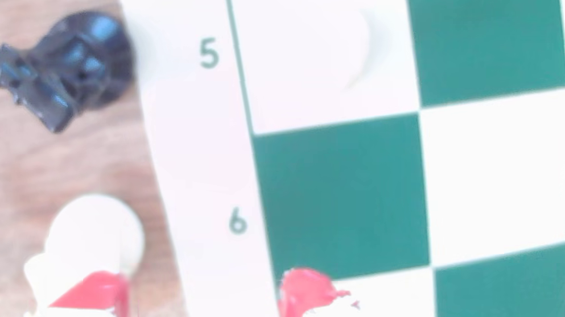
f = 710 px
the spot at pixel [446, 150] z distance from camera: 15cm.
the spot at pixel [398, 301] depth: 16cm.
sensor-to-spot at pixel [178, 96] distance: 15cm.
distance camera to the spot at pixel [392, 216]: 16cm.
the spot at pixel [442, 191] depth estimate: 15cm.
